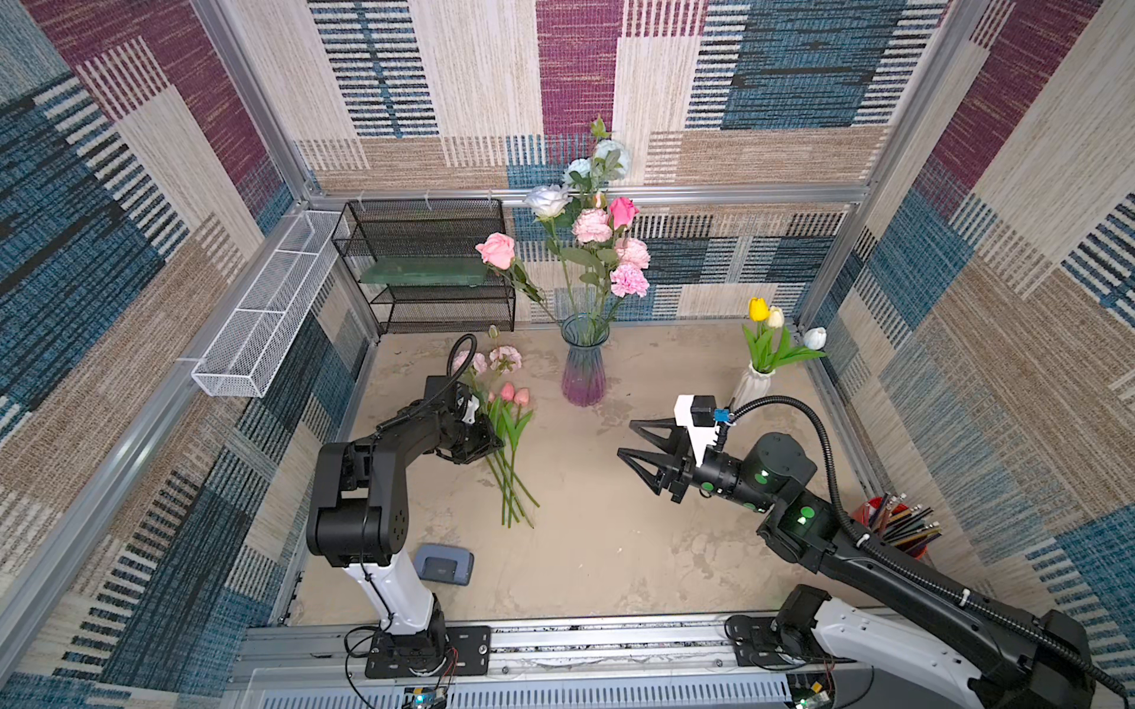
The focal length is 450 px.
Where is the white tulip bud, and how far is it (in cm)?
(816, 337), 78.3 cm
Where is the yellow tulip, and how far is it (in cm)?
(758, 311), 83.3 cm
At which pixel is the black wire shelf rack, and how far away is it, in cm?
(421, 261), 108.9 cm
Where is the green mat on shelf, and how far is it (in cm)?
(395, 270), 99.5 cm
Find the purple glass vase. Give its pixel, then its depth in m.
(584, 334), 0.955 m
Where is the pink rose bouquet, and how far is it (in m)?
(589, 263), 0.872 m
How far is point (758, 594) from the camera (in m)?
0.811
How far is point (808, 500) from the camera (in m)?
0.566
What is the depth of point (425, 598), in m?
0.652
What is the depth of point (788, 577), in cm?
82.7
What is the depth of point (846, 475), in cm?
96.7
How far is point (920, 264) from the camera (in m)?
0.849
